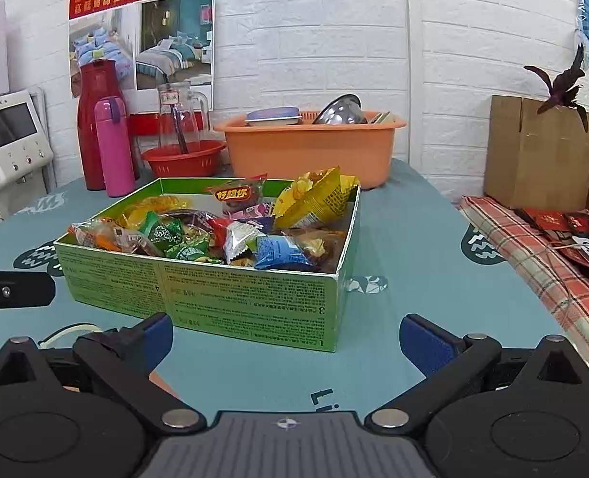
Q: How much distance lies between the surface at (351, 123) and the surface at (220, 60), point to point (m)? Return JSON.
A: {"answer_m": 0.37}
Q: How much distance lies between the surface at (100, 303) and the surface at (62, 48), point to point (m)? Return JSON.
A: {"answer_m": 0.78}
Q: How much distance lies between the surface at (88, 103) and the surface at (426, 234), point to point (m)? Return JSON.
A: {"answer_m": 0.69}
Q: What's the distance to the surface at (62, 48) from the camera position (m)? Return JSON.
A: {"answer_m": 0.67}
